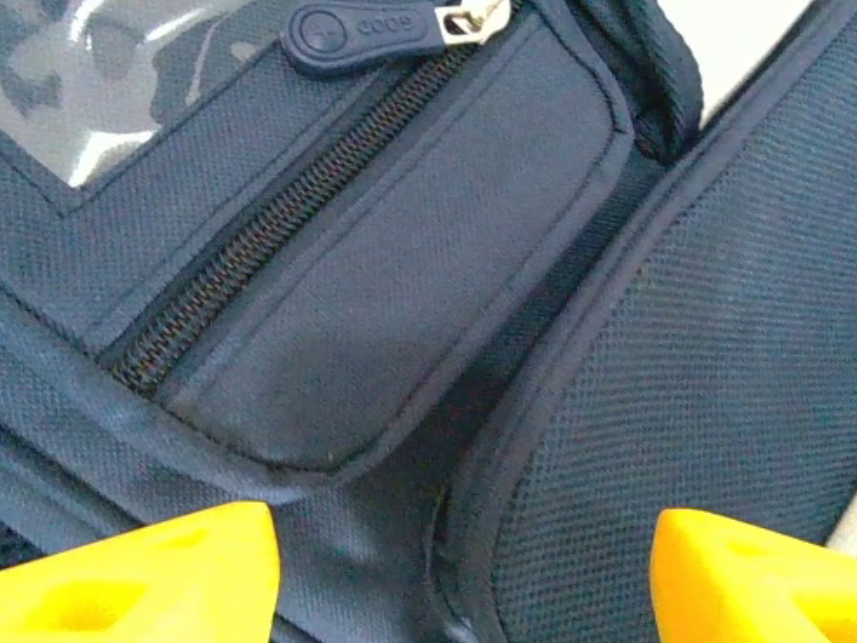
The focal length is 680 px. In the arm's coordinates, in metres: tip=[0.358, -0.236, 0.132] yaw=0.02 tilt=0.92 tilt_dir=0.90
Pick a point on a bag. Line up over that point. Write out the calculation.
Bag: at (284, 280)
Spot straight below the gripper: (339, 516)
Error right in the picture ≈ -0.016 m
Error up in the picture ≈ 0.039 m
Picture right, in the arm's axes = (cos(yaw), sin(yaw)) = (cos(0.02), sin(0.02)) = (1.000, 0.020)
Picture up, in the arm's axes = (-sin(yaw), cos(yaw)) = (-0.020, 1.000)
Move = error right * picture right + error up * picture up = -0.016 * (1.000, 0.020) + 0.039 * (-0.020, 1.000) = (-0.017, 0.039) m
New position = tip + move = (0.358, -0.236) + (-0.017, 0.039) = (0.341, -0.197) m
Length of the move = sqrt((-0.017)^2 + 0.039^2) = 0.043 m
Already lined up (within 0.02 m)? 0.043 >= 0.02, so no
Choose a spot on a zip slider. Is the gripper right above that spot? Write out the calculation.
Zip slider: at (331, 37)
Spot straight below the gripper: (339, 516)
Error right in the picture ≈ -0.011 m
Error up in the picture ≈ 0.083 m
Picture right, in the arm's axes = (cos(yaw), sin(yaw)) = (cos(0.02), sin(0.02)) = (1.000, 0.020)
Picture up, in the arm's axes = (-sin(yaw), cos(yaw)) = (-0.020, 1.000)
Move = error right * picture right + error up * picture up = -0.011 * (1.000, 0.020) + 0.083 * (-0.020, 1.000) = (-0.013, 0.083) m
New position = tip + move = (0.358, -0.236) + (-0.013, 0.083) = (0.345, -0.153) m
Length of the move = sqrt((-0.013)^2 + 0.083^2) = 0.084 m
Lined up (within 0.02 m)? 0.084 >= 0.02, so no
